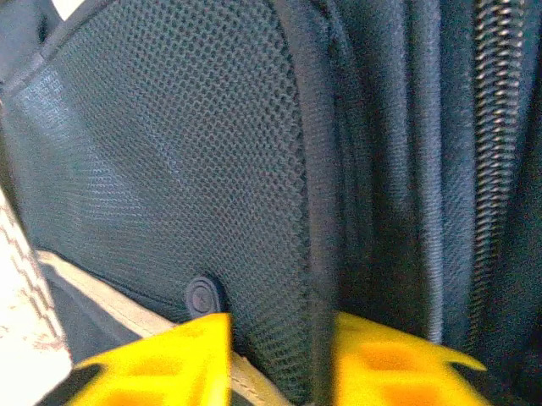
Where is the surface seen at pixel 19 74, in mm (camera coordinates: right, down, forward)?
(-126, -65, 163)

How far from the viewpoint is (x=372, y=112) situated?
79 millimetres

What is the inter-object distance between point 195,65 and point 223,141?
0.070ft

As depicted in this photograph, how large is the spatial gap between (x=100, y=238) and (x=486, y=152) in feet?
0.493

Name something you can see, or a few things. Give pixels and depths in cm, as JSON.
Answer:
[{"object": "zipper", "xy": [500, 127], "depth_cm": 7.6}]

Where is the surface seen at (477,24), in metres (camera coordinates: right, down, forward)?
(0.044, -0.038, 0.070)

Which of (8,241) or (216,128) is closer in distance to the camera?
(216,128)

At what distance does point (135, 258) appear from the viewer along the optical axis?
13.3cm

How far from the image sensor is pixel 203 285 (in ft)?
0.332

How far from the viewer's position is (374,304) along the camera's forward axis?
9.1 centimetres

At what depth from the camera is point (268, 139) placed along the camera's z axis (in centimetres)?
7.8

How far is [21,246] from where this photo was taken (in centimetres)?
46.1

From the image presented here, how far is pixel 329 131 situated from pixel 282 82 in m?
0.016

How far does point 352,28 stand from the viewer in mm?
74

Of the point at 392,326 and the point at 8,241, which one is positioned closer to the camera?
the point at 392,326

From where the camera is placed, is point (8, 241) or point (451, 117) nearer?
point (451, 117)

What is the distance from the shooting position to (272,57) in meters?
0.073

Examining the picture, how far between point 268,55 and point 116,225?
9.9 centimetres
